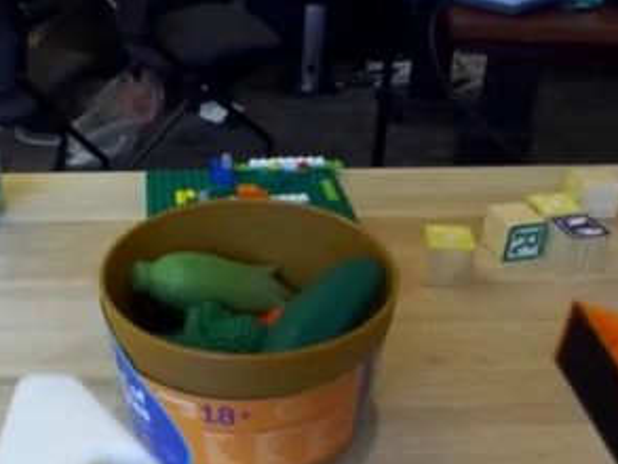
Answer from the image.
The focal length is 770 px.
### What distance separates pixel [159, 5] from the camera? No need to be exact. Use a full sentence.
In camera coordinates, pixel [159, 5] has a depth of 2.02 m.

### which one is more distant pixel [169, 123] or pixel [378, 222]
Use a full sentence.
Comparing pixel [378, 222] and pixel [169, 123], the more distant object is pixel [169, 123].

### Camera-wise, pixel [209, 142] or pixel [226, 252], which is closer? Use a full sentence.
Of pixel [209, 142] and pixel [226, 252], nearest the camera position is pixel [226, 252].

### Estimate depth: pixel [239, 450]. No need to be exact. Use a full sentence.
In this image, the depth of pixel [239, 450] is roughly 0.33 m.

### i need the depth for pixel [547, 372]
No need to be exact. Use a full sentence.
Looking through the camera, pixel [547, 372] is about 0.46 m away.

### How far is it from pixel [378, 222] over to pixel [209, 142]? No need to be exact. Use a full sentence.
The estimated distance from pixel [209, 142] to pixel [378, 222] is 1.88 m.

### Estimate the real-world distance between pixel [547, 372] and pixel [159, 5]. No need to be exact. Use a full sentence.
distance from pixel [547, 372] to pixel [159, 5] is roughly 1.78 m

